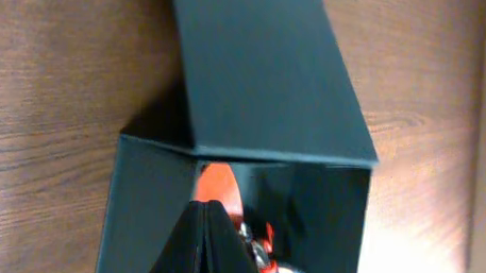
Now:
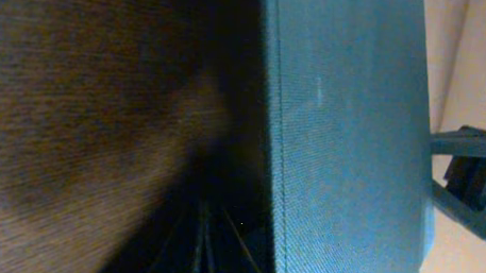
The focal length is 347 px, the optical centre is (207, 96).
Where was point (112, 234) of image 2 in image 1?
[140, 85]
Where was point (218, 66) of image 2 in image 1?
hidden
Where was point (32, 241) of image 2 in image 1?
[99, 73]
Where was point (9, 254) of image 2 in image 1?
[88, 75]
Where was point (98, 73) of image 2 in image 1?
out of view
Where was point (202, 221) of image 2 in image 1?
on the gripper
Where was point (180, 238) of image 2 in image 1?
on the gripper
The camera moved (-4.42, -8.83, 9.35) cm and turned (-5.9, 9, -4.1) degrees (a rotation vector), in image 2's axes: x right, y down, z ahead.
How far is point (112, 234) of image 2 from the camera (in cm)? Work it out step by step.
Match in image 1: (140, 85)
Lens distortion: small
With the camera's turn undone = (140, 85) rotated by (5.9, -9, 4.1) degrees = (83, 41)
Shift in y = 41 - 234 = -193 px
Pixels from centre = 41 - 96 = -55 px
Depth = (focal length · move down - pixels from centre · move ahead) / shift = (347 · (-8.83) - (-55) · 9.35) / (-193) = (-3064.01 - (-514.25)) / (-193) = -2549.76 / (-193) = 13.2 cm
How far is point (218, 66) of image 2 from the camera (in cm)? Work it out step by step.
Match in image 1: hidden, so can't triangulate
Depth by eye ≈ 15.8 cm
